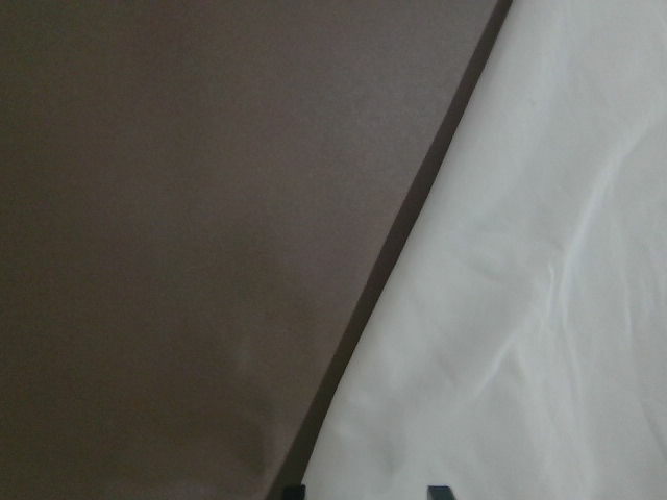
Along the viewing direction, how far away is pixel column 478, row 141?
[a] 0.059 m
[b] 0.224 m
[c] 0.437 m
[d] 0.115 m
[b] 0.224 m
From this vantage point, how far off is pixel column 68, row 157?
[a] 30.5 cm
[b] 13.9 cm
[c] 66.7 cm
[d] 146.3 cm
[b] 13.9 cm
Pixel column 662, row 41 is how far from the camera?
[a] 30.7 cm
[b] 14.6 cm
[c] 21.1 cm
[a] 30.7 cm
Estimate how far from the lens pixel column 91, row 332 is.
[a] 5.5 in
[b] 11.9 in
[a] 5.5 in
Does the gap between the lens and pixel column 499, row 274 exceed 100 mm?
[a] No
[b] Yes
[b] Yes
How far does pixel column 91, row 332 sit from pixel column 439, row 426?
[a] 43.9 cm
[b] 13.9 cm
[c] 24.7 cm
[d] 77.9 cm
[b] 13.9 cm
